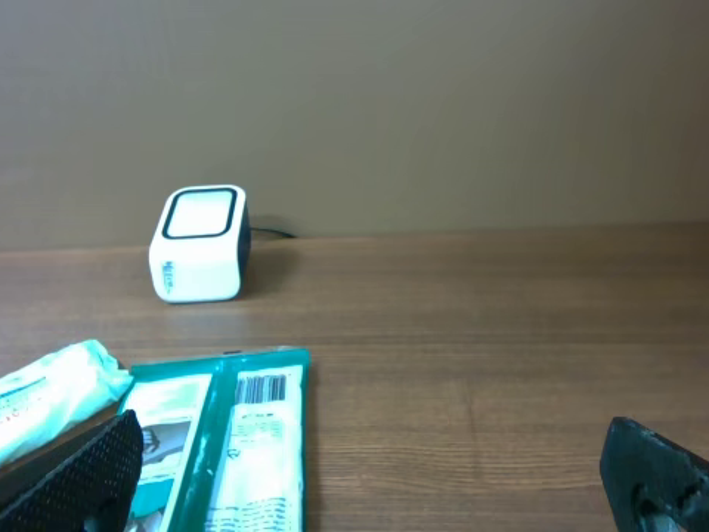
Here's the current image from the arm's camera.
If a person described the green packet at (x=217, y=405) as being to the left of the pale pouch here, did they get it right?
No

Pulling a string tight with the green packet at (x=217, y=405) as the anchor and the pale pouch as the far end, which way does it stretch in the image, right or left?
Left

